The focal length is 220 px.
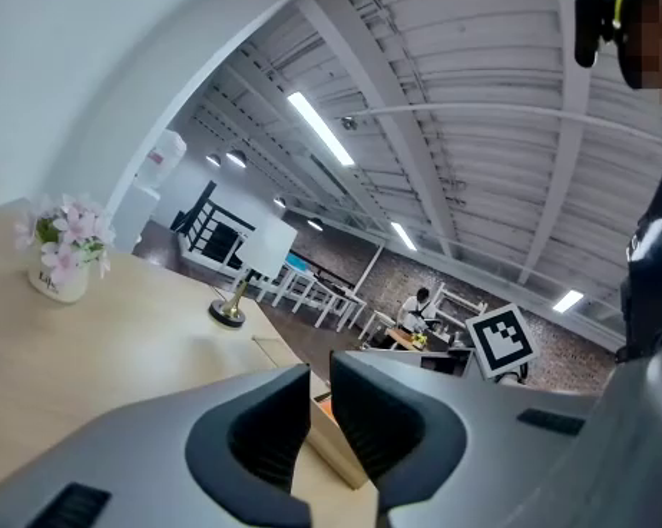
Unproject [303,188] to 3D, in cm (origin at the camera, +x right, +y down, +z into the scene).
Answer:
(-65.9, -181.2, 493.7)

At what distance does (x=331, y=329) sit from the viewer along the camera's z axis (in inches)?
164.63

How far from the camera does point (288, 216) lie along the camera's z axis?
17.400ft

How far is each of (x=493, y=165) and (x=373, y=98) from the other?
1588mm

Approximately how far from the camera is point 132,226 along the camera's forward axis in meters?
1.211

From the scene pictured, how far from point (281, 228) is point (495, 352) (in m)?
0.604

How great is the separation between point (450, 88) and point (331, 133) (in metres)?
1.321

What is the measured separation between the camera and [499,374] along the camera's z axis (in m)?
0.168

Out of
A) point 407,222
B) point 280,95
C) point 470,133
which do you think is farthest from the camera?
point 407,222

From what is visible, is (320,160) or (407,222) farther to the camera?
(407,222)

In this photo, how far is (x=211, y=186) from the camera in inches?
145.29

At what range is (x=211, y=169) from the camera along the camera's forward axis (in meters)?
4.275

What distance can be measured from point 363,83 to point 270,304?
3300 millimetres

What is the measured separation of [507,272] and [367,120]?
409.3 cm

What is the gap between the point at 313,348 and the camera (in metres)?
2.876

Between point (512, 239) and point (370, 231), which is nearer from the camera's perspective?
point (512, 239)

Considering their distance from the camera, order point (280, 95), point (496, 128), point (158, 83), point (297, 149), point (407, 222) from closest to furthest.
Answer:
1. point (158, 83)
2. point (496, 128)
3. point (280, 95)
4. point (297, 149)
5. point (407, 222)

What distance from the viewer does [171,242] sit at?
314.1cm

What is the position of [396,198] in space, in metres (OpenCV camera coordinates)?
(1.351, -1.344, 4.252)

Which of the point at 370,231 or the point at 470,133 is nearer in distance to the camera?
the point at 470,133

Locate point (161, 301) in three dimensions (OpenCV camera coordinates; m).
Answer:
(-0.473, 0.112, 0.509)

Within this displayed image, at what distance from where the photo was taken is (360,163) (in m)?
3.706

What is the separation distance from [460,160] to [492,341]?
289.9 centimetres
